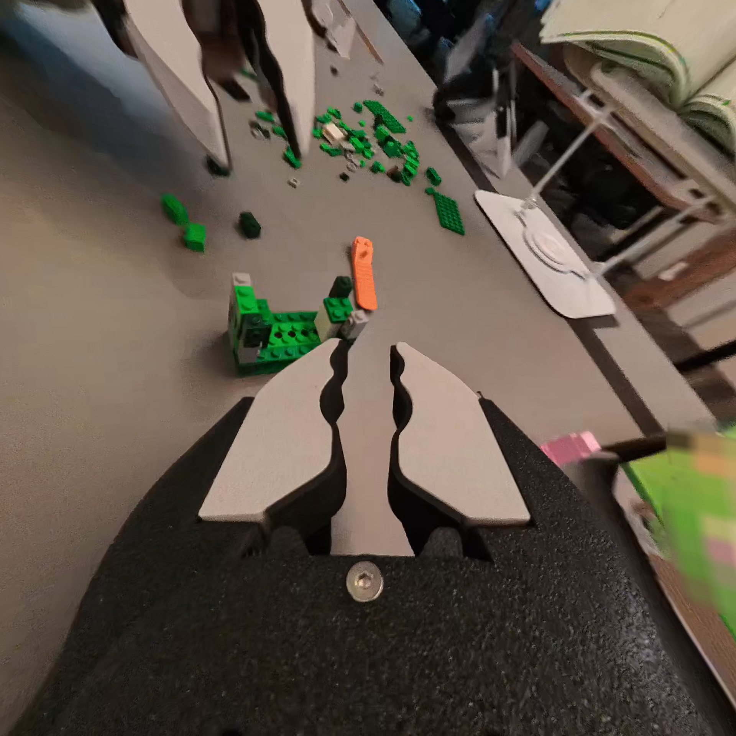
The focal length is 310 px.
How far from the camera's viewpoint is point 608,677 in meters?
0.040

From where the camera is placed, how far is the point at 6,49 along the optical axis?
0.217 meters

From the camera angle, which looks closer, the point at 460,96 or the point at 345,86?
the point at 345,86

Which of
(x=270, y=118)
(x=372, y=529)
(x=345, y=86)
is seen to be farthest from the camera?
(x=345, y=86)

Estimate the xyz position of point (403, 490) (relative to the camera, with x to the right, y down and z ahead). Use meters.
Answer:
(0.008, 0.028, 0.070)

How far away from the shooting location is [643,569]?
0.748ft

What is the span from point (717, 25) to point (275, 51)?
35.7 centimetres

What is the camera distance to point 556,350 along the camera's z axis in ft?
1.084

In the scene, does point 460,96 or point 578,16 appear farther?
point 460,96

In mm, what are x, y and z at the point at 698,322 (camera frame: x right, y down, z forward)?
(2887, -400, 2700)

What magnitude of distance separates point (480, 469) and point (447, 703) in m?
0.042

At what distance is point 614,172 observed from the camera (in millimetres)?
1357

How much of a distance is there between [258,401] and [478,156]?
2.007 ft

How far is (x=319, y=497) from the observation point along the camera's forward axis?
2.71 inches

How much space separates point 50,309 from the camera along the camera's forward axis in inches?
6.00

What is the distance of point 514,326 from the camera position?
0.319 meters

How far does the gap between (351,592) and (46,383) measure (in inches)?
6.65

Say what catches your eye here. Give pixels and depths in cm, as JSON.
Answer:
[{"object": "build", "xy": [286, 326], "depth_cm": 18.2}]
